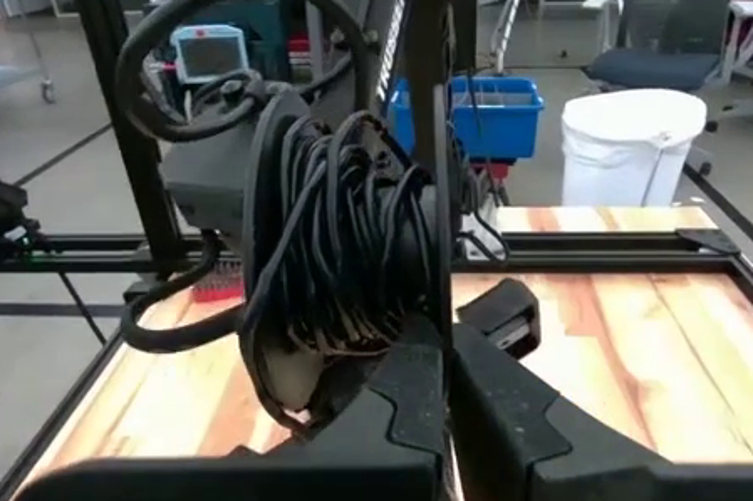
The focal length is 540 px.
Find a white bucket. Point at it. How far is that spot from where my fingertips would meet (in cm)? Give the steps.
Where the fingertips would meet: at (446, 342), depth ≈ 10.9 cm
White bucket: at (631, 129), depth ≈ 162.9 cm
Forward = object depth - fingertip depth = 162.9 - 10.9 = 152.0 cm
Right of the fingertips ≈ 70.7 cm
Down from the fingertips ≈ -38.2 cm
Distance = √(forward² + right² + down²) = √(152.0² + 70.7² + (-38.2)²) = 171.9 cm
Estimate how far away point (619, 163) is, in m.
1.67
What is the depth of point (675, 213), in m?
0.81
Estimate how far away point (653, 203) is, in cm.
179.4
